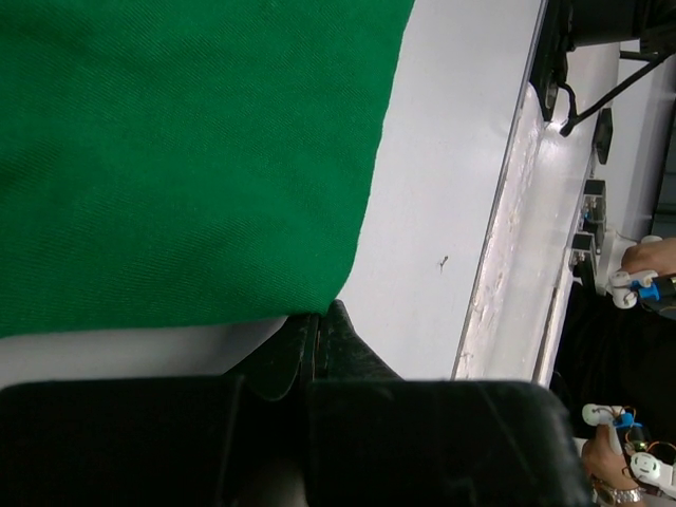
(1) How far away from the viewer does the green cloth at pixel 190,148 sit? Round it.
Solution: around 10 centimeters
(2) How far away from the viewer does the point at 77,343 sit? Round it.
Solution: around 9 centimeters
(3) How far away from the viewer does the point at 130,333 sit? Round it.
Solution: around 10 centimeters
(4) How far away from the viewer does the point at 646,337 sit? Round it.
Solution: around 97 centimeters
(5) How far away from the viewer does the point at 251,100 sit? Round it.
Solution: around 12 centimeters
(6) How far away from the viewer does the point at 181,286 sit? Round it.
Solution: around 10 centimeters
